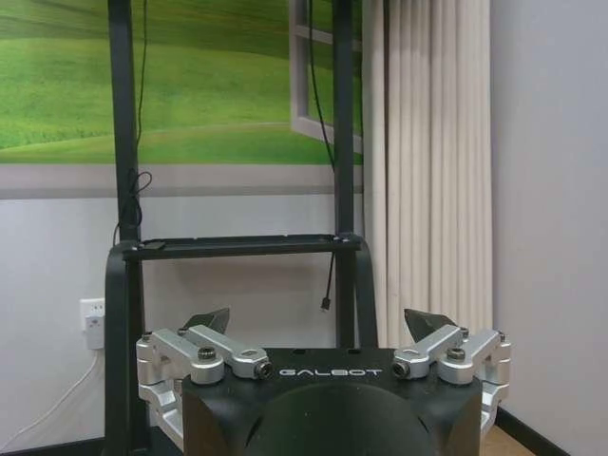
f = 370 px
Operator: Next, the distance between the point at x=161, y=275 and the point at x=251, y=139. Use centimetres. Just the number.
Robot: 43.5
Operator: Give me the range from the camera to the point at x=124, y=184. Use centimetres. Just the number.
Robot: 82.3
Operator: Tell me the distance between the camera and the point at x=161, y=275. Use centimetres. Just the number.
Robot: 97.5
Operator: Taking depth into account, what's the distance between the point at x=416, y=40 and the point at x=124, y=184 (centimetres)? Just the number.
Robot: 80.4
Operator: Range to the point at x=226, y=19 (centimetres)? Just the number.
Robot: 96.5
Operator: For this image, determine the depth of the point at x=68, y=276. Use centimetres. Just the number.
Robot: 91.8
